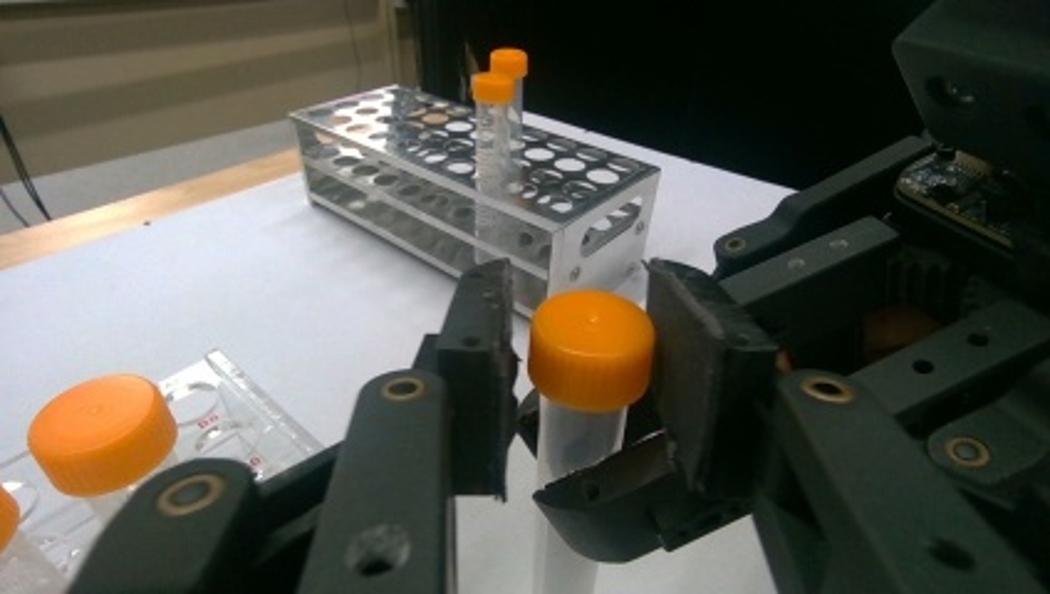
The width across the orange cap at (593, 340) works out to 2 cm.
